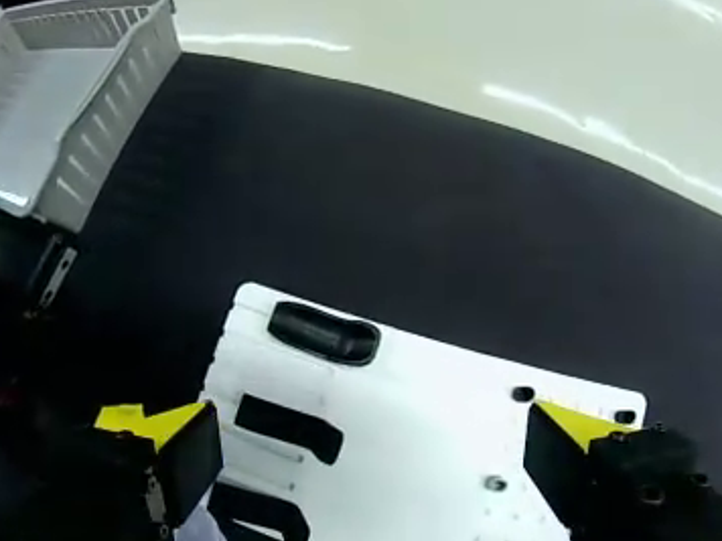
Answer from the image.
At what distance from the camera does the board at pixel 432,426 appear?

25.0 cm

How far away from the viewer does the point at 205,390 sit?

26.3 cm

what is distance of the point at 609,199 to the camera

29.6 cm

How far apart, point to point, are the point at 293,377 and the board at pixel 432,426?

9.2 cm

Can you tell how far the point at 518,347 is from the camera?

26.6 cm

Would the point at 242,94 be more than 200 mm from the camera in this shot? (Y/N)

Y

